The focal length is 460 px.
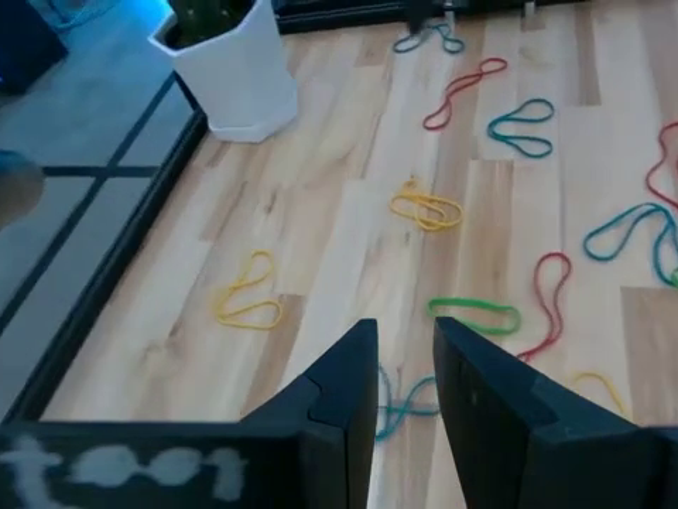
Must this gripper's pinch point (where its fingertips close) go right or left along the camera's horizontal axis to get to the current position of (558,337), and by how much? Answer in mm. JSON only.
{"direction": "right", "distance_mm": 152}

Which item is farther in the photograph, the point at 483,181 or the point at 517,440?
the point at 483,181

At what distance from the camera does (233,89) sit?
532 mm

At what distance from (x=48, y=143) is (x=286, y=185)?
2471mm

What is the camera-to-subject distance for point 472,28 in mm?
615

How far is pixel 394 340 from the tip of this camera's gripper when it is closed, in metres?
0.28

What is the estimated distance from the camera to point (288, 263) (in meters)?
0.46

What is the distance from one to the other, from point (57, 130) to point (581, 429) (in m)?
2.97

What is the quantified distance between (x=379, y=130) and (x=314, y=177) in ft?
0.32

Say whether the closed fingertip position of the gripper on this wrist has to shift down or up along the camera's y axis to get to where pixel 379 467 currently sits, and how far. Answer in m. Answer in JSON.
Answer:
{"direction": "down", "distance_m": 0.132}

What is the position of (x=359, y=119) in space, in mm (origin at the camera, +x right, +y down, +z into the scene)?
(26, -166, 562)

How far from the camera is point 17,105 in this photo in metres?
2.82

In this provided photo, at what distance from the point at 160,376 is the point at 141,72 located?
8.816 feet

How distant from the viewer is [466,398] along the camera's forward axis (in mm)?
80

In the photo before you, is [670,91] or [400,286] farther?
[670,91]

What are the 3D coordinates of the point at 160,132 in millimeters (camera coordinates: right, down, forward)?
(-849, -583, 2237)

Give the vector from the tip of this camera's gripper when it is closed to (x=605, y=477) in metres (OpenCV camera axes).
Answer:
(0.009, 0.002, -0.066)

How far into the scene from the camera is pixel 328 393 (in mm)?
68

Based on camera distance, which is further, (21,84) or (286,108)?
(21,84)

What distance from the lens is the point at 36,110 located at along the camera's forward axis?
2724mm

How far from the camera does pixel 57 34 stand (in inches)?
128.71

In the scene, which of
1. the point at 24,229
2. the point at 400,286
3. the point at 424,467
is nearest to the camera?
the point at 424,467

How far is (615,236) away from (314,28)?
0.56m

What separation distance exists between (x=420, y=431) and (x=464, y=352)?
0.27 m

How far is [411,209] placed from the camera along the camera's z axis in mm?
456

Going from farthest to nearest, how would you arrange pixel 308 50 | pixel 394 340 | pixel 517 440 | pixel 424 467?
pixel 308 50, pixel 394 340, pixel 424 467, pixel 517 440

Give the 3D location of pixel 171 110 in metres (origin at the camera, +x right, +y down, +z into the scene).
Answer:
(-0.827, -0.713, 2.326)
